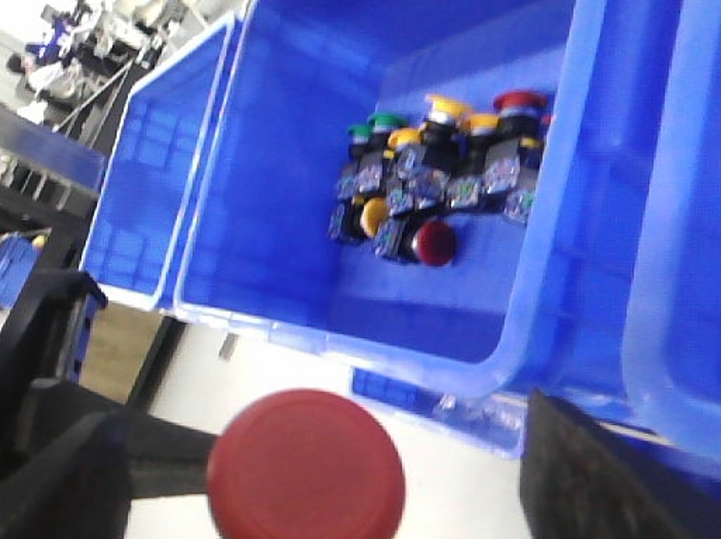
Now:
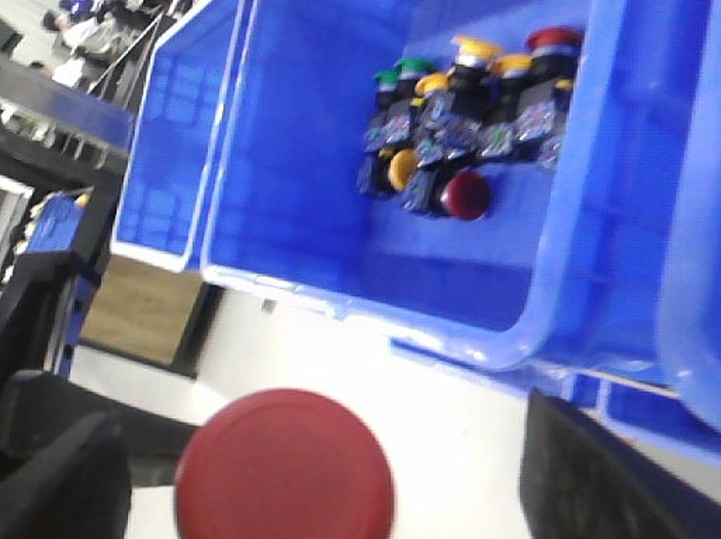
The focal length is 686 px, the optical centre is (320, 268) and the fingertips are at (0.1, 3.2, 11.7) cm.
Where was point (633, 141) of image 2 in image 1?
[597, 191]
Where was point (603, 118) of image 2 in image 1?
[572, 167]
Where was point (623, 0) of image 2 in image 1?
[591, 64]
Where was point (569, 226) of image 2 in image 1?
[542, 263]
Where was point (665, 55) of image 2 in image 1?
[627, 117]
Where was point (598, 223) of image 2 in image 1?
[565, 265]
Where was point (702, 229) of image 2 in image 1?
[664, 264]
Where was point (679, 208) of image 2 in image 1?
[640, 249]
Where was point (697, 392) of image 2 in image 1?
[658, 412]
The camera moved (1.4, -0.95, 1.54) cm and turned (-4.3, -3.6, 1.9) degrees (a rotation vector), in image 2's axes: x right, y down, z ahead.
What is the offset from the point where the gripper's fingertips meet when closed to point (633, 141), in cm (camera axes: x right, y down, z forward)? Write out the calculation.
Match in image 1: (597, 191)
Lens distortion: small, but there's too little parallax to triangulate reliably
Depth ~ 26.1 cm
Right of the camera = (x - centre x) * depth / focal length = (633 - 320) * 26.1 / 686 = 11.9 cm
Down from the camera = (y - centre y) * depth / focal length = (141 - 268) * 26.1 / 686 = -4.8 cm
From the fingertips = (right, down, depth) - fingertips = (11.9, -4.8, 26.1) - (0.1, 3.2, 11.7) = (11.8, -8.0, 14.4) cm
If I closed now, would that point be between the fingertips? no
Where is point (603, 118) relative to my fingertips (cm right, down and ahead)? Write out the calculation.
Match in image 1: (572, 167)
Lens distortion: small
Without the rotation = (572, 167) rotated by (4.3, 3.6, -1.9) degrees = (622, 101)
Parallax in x = 622 - 603 = 19 px
Pixels from centre = 622 - 320 = 302 px
Depth = (focal length * move right - pixels from centre * move ahead) / parallax = (686 * 1.4 - 302 * 1.54) / 19 = (960.4 - 465.08) / 19 = 495.32 / 19 = 26.1 cm
Right of the camera = (x - centre x) * depth / focal length = (603 - 320) * 26.1 / 686 = 10.8 cm
Down from the camera = (y - centre y) * depth / focal length = (118 - 268) * 26.1 / 686 = -5.7 cm
From the fingertips = (right, down, depth) - fingertips = (10.8, -5.7, 26.1) - (0.1, 3.2, 11.7) = (10.7, -8.9, 14.4) cm
If I closed now, would that point be between the fingertips? no
